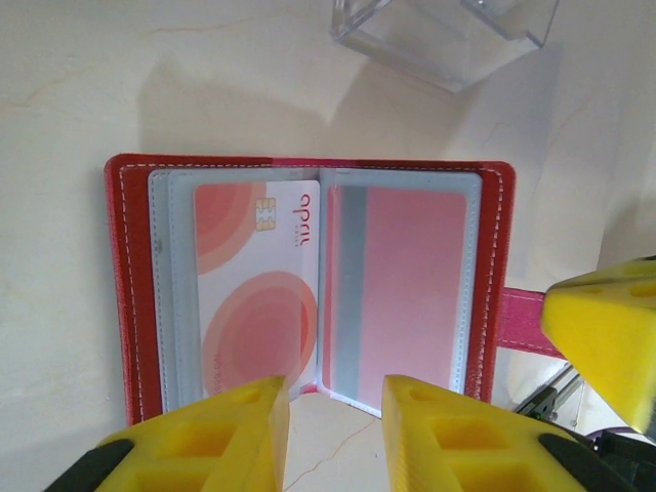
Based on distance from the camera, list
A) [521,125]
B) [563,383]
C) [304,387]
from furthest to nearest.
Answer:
[563,383], [521,125], [304,387]

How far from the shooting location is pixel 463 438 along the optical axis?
0.072 metres

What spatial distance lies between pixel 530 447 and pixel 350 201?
98mm

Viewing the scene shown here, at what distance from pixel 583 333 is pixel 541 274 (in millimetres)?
321

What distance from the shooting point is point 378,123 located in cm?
18.9

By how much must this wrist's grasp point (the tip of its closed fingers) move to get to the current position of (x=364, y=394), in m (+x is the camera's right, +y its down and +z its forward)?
(0.012, 0.022, 0.059)

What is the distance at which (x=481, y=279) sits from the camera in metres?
0.123

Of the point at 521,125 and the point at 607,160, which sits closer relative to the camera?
the point at 521,125

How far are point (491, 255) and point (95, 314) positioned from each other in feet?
0.386

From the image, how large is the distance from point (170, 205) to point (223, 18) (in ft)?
0.212

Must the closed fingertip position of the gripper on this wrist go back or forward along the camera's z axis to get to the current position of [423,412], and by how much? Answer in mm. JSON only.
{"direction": "back", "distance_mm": 22}

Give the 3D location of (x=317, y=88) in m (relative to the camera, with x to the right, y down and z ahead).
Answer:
(-0.004, -0.062, 0.160)

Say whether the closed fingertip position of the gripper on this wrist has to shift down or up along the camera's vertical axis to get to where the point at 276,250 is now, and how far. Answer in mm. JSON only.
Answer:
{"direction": "up", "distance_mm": 33}

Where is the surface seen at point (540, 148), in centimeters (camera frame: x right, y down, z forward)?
(18.2, -8.3, 34.3)

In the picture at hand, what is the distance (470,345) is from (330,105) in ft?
0.352

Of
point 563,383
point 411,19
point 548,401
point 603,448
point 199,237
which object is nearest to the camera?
point 199,237

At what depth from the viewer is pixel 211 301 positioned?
124mm

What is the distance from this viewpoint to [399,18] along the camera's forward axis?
0.613ft

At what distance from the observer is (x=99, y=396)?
120 millimetres

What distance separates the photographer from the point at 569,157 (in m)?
0.405

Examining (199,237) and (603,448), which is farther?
(603,448)

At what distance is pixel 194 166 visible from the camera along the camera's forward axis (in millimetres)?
118

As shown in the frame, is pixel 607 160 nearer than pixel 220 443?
No

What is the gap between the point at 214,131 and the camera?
0.433 ft

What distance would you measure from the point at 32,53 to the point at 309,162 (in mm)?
85

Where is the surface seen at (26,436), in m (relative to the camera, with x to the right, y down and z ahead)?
(-0.082, 0.052, 0.108)

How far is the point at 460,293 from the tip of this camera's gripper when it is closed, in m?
0.055
